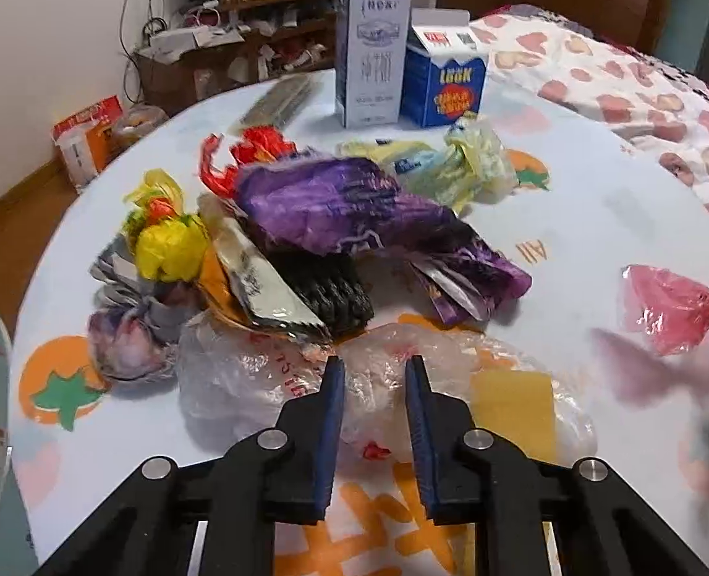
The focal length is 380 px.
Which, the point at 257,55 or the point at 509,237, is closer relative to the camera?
the point at 509,237

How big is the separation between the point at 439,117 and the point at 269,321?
0.946 ft

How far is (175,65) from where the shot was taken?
4.319 ft

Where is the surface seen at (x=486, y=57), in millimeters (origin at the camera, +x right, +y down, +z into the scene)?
(123, -218, 299)

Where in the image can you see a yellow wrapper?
(169, 245)

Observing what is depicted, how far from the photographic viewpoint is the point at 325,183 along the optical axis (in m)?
0.158

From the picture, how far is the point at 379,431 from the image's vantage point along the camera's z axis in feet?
0.398

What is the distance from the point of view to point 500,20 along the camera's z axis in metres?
0.980

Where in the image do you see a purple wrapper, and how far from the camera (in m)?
(361, 214), 0.160 m

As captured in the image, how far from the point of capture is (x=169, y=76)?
54.86 inches

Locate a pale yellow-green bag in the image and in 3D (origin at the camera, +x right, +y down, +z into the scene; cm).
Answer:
(447, 165), at (5.9, -7.8, 22.9)

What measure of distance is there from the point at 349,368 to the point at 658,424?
6.40 inches

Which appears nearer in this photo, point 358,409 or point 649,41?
point 358,409

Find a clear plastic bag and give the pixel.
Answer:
(262, 375)

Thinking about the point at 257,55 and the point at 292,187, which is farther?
the point at 257,55

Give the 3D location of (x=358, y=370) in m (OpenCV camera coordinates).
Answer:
(0.001, 0.028, 0.129)

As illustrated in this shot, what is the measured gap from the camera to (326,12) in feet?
6.138

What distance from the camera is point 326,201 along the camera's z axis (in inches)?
6.13

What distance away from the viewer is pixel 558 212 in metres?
0.251

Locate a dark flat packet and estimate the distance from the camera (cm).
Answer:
(280,100), 32.8 cm

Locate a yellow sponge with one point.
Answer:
(512,406)

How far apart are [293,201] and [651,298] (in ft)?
0.577

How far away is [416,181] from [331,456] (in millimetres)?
179
